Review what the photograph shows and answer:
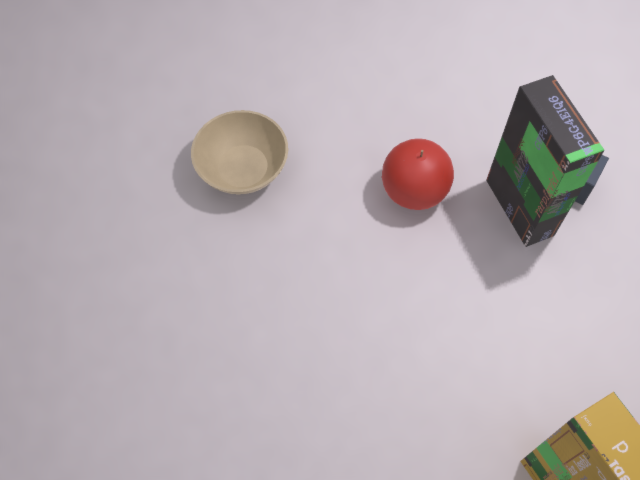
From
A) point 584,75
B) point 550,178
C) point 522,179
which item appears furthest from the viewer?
point 584,75

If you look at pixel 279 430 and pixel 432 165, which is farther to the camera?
pixel 432 165

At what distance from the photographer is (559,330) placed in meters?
0.79

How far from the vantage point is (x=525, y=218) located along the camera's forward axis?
31.76 inches

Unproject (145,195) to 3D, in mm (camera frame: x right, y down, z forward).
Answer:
(-201, -51, 869)

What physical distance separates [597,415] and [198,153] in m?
0.51

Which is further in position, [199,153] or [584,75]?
[584,75]

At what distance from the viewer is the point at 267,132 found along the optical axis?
0.88 meters

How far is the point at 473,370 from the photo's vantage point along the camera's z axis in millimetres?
771

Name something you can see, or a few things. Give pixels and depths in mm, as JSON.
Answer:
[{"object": "bowl", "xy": [239, 151], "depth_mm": 890}]

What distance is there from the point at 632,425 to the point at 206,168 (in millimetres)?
522

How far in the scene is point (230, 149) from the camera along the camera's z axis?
891 mm

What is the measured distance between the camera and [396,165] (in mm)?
807

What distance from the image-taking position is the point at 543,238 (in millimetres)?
831

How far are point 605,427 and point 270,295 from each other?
1.219 feet

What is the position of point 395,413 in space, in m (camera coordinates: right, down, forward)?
(0.075, 0.173, 0.752)

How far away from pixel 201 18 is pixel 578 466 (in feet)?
2.33

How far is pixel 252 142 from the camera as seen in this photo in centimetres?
89.2
